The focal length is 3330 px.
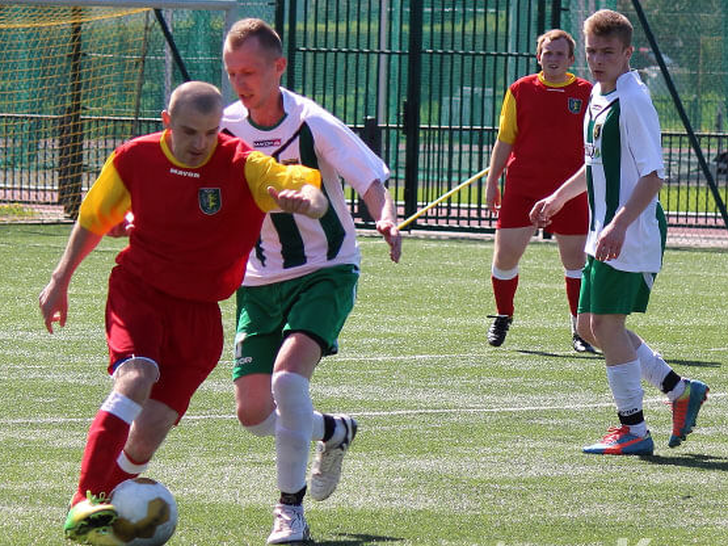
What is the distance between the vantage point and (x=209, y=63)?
4527 centimetres

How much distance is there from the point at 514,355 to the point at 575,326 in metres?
0.74

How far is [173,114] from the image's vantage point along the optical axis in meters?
10.8

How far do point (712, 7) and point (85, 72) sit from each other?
7413 millimetres

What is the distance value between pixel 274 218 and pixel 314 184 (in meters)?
1.31

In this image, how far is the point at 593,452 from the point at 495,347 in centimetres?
657

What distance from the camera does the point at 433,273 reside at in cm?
2924

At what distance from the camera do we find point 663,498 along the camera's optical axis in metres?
12.4

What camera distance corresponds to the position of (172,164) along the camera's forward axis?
1097 cm

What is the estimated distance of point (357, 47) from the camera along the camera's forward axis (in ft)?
125

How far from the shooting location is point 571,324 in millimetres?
22084

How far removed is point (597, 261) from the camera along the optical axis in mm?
14597

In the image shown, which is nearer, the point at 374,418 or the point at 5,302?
the point at 374,418

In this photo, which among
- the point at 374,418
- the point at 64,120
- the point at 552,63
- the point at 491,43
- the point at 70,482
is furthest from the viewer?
the point at 491,43

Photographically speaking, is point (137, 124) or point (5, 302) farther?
point (137, 124)

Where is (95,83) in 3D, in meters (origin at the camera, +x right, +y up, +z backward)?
(-3.17, 2.23, -39.20)

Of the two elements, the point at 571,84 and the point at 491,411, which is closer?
the point at 491,411

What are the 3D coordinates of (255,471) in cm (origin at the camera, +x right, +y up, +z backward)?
(-43, -78, -1311)

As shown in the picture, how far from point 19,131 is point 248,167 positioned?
2932 centimetres

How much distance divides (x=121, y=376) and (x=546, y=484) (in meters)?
2.56

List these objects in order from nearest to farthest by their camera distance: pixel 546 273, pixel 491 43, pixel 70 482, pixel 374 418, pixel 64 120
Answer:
pixel 70 482
pixel 374 418
pixel 546 273
pixel 64 120
pixel 491 43

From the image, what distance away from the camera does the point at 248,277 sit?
12.0 meters

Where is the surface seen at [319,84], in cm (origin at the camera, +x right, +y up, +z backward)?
(-67, 282, -4987)
